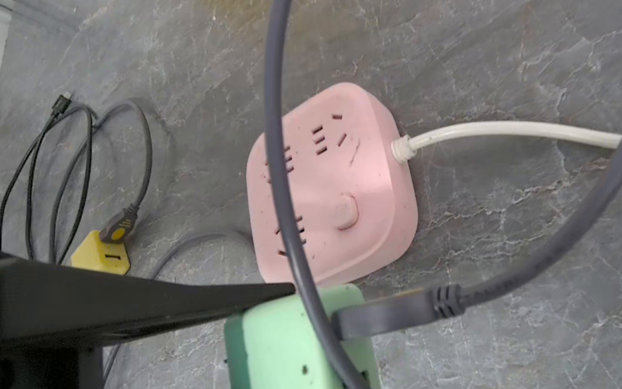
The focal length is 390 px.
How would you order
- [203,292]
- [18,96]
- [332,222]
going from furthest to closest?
[18,96] → [332,222] → [203,292]

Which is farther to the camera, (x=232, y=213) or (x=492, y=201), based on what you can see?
(x=232, y=213)

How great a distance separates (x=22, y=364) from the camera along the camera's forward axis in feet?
0.398

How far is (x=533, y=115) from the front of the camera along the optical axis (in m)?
0.176

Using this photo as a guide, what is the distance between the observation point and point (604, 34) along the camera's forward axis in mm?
161

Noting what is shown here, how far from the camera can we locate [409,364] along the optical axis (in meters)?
0.195

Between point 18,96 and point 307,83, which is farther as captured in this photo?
point 18,96

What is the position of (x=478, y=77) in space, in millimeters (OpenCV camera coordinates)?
(90, -59, 200)

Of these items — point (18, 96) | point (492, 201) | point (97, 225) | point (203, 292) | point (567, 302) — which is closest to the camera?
point (203, 292)

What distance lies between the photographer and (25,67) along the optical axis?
67.4cm

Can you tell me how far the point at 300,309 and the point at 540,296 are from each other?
113mm

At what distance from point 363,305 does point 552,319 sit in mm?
103

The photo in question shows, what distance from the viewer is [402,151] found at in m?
0.198

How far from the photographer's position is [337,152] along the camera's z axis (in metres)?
0.213

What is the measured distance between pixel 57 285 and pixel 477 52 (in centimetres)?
19.8

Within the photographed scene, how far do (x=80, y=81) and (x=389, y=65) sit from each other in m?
0.428

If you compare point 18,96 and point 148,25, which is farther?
point 18,96

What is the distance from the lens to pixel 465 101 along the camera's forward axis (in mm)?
202

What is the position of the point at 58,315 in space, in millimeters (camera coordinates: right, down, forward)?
(-61, 29, 116)

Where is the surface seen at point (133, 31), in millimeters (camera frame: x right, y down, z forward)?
(-175, -157, 476)

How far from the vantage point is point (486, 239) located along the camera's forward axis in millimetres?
180

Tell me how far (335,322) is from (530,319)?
4.16 inches

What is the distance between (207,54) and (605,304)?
348mm
